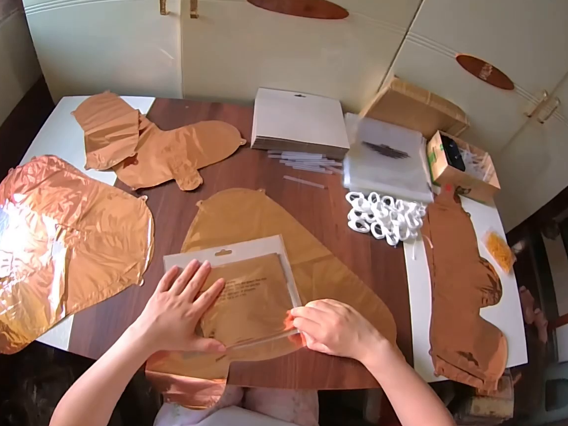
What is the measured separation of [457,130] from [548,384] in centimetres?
176.3

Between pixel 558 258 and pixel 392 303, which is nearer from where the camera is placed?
pixel 392 303

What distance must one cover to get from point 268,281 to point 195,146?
0.30 metres

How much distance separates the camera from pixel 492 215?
2.193 feet

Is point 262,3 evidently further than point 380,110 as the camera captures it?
No

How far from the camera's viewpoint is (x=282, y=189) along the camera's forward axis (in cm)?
56.7

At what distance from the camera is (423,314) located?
489 mm

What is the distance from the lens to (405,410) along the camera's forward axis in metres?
0.34

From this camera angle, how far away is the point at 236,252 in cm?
48.3

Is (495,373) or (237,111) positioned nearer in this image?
(495,373)

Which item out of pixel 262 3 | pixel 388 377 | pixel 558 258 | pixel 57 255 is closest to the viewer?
pixel 388 377

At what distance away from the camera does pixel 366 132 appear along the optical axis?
70.3 centimetres

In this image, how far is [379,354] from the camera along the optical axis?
36.9 cm

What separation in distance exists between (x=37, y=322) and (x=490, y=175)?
1016 millimetres

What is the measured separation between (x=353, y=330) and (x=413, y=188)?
370 millimetres

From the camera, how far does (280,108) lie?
646 mm

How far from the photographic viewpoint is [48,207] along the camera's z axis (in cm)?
45.3

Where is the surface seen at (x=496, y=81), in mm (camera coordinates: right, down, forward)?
(512, -327, 553)

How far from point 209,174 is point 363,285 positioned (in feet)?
1.12

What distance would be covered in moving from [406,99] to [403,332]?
1.588 ft

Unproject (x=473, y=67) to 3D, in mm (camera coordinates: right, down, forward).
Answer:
(436, -344, 546)

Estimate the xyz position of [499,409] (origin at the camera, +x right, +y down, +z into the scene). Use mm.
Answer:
(603, 537, 550)

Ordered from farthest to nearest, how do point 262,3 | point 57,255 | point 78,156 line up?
point 78,156 → point 262,3 → point 57,255
